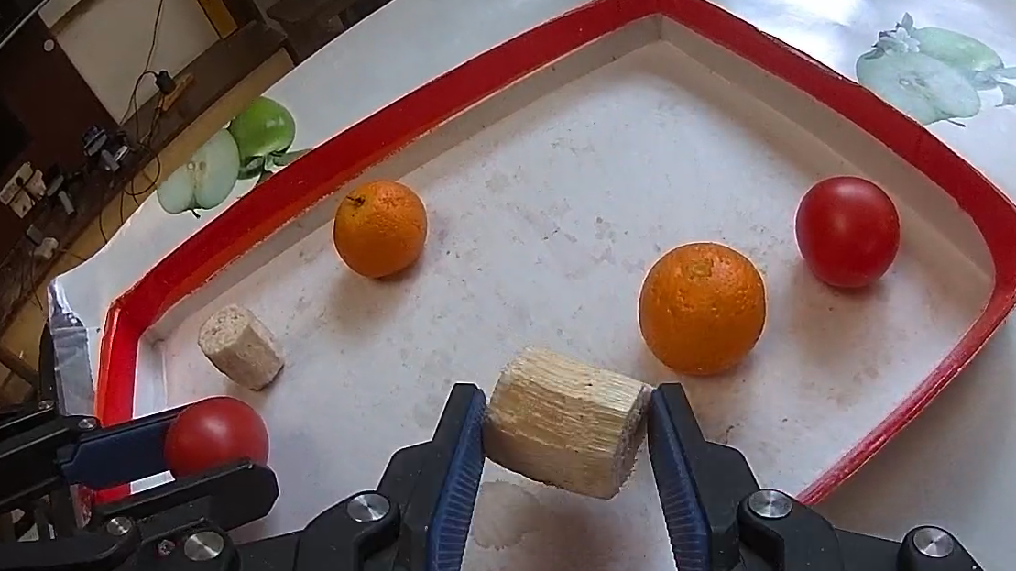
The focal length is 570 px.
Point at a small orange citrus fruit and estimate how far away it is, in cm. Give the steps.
Position in the image: (704, 300)
Edges: (702, 243), (702, 374)
Size in the image = 374 - 243 = 131 px
Real size: about 3.4 cm
Distance = focal length * real size / size in the image = 570 * 3.4 / 131 = 14.8 cm
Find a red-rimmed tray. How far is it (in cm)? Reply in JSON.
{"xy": [642, 121], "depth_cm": 22.3}
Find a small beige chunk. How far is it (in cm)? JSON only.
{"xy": [566, 423], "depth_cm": 11.1}
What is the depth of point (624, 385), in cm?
11.5
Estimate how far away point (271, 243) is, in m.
0.225
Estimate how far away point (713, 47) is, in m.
0.228
